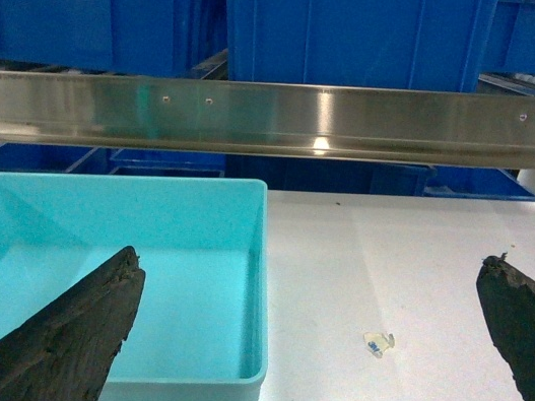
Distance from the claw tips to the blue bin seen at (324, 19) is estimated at 44.4 centimeters.
